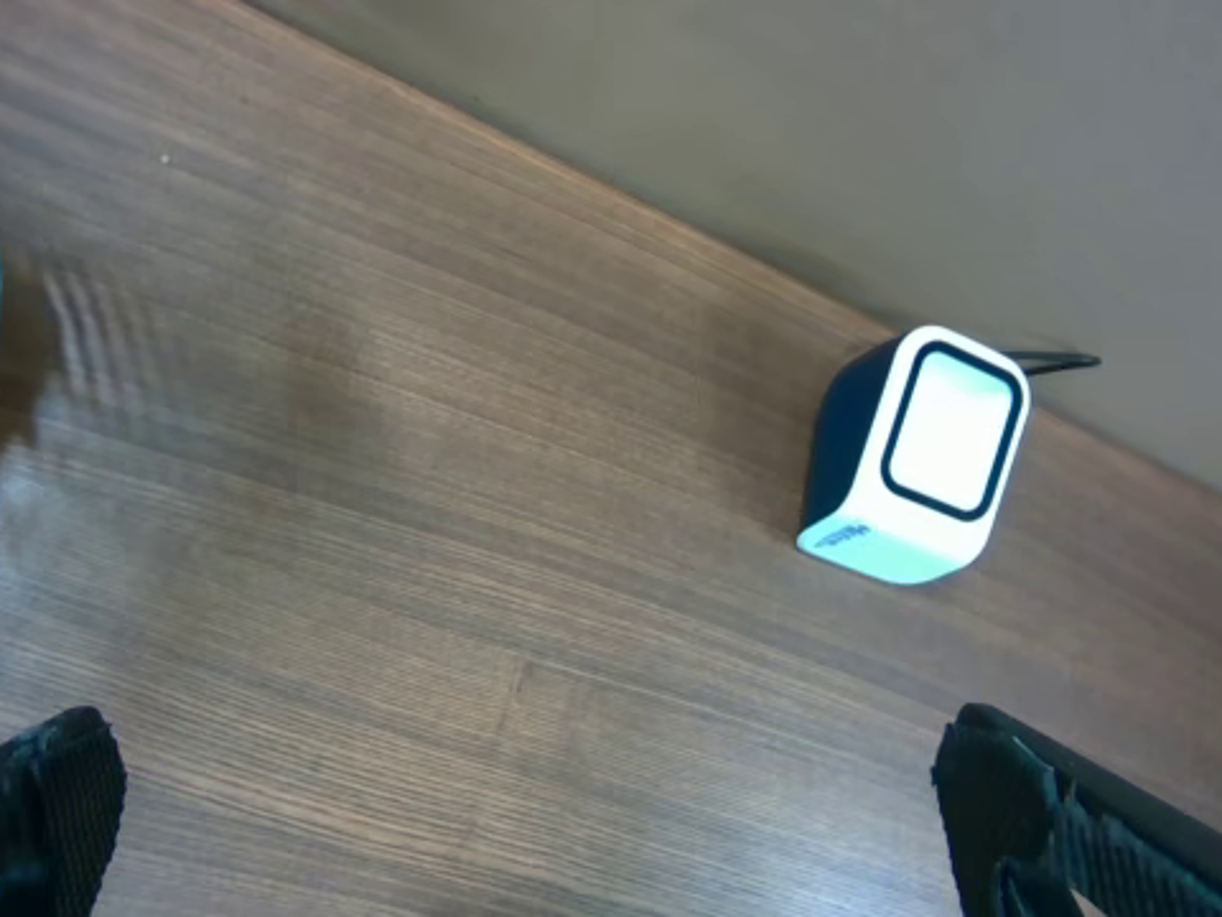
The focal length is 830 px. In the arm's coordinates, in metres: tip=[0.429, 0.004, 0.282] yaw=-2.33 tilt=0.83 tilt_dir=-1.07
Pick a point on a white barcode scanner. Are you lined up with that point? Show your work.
White barcode scanner: at (925, 411)
Spot straight below the gripper: (317, 738)
Offset right in the picture ~ 0.286 m
Offset up in the picture ~ 0.164 m
Picture right, in the arm's axes = (cos(yaw), sin(yaw)) = (cos(-2.33), sin(-2.33)) = (-0.688, -0.725)
Picture up, in the arm's axes = (-sin(yaw), cos(yaw)) = (0.725, -0.688)
Move = offset right * picture right + offset up * picture up = 0.286 * (-0.688, -0.725) + 0.164 * (0.725, -0.688) = (-0.078, -0.320) m
New position = tip + move = (0.429, 0.004) + (-0.078, -0.320) = (0.351, -0.316) m
Distance to move = sqrt((-0.078)**2 + (-0.320)**2) = 0.329 m
Lined up (within 0.02 m)? 0.329 >= 0.02, so no
